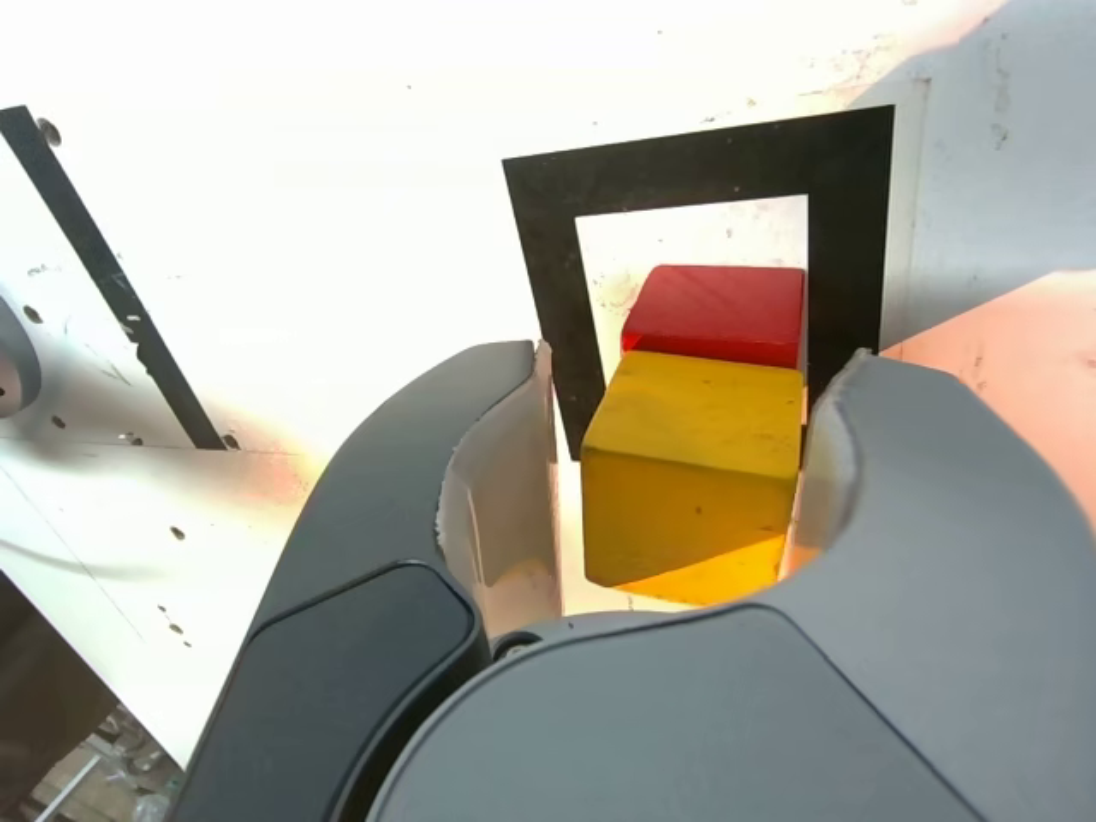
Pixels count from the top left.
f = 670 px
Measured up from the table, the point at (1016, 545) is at 11.8 cm.
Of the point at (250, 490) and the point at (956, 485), the point at (250, 490) is lower.
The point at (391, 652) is 14.5 cm above the table.
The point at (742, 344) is 4.2 cm above the table.
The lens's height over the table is 17.7 cm.
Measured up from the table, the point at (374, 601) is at 14.0 cm.
